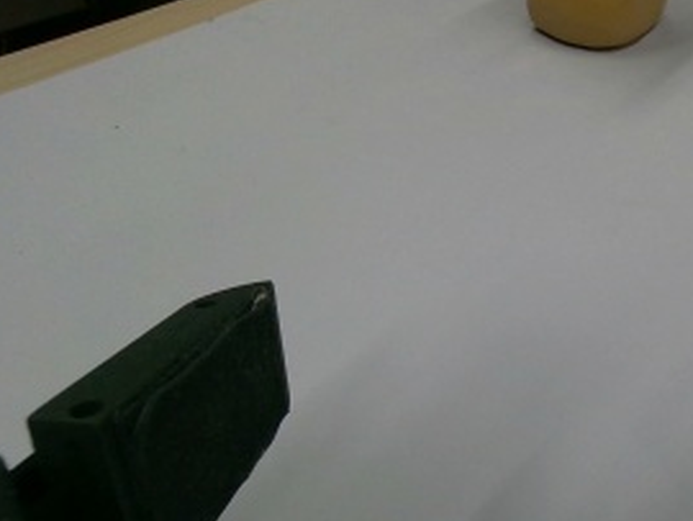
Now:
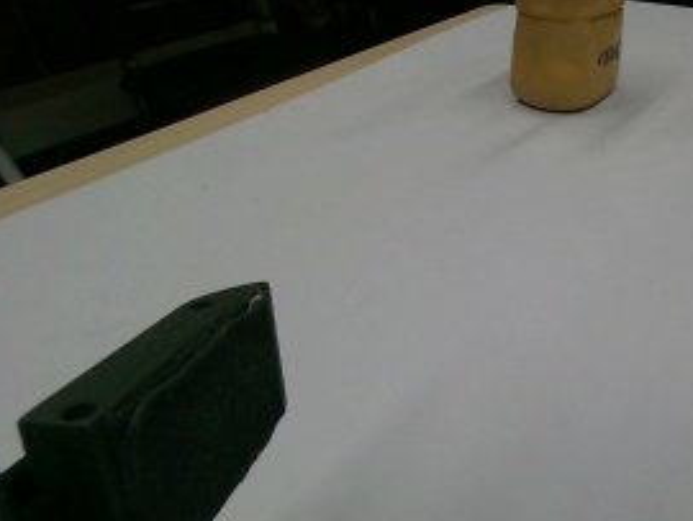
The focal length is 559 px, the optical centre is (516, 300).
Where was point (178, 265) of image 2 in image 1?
[67, 244]
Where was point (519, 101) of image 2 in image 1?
[538, 30]
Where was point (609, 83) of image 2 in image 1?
[655, 12]
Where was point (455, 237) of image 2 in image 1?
[447, 224]
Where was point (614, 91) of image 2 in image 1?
[660, 23]
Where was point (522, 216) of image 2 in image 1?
[538, 198]
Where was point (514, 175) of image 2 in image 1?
[529, 135]
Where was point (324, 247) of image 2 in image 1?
[270, 228]
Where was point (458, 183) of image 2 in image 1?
[454, 141]
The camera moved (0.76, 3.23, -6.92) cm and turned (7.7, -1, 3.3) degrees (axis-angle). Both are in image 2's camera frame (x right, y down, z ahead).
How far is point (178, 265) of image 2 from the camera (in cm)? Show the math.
Match in image 1: (67, 244)
Lens distortion: small
Corrected for the turn = (67, 244) rotated by (-7.7, 1, -3.3) degrees = (83, 345)
Parallax in x = 83 - 178 = -95 px
Pixels from centre = 83 - 516 = -433 px
Depth = (focal length × move right - pixels from centre × move ahead) / parallax = (559 × 0.76 - (-433) × (-6.92)) / (-95) = (424.84 - 2996.36) / (-95) = -2571.52 / (-95) = 27.1 cm
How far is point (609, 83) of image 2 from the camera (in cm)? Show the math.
Match in image 1: (655, 12)
Lens distortion: small
Corrected for the turn = (655, 12) rotated by (-7.7, 1, -3.3) degrees = (643, 93)
Parallax in x = 643 - 609 = 34 px
Pixels from centre = 643 - 516 = 127 px
Depth = (focal length × move right - pixels from centre × move ahead) / parallax = (559 × 0.76 - 127 × (-6.92)) / 34 = (424.84 - (-878.84)) / 34 = 1303.68 / 34 = 38.3 cm
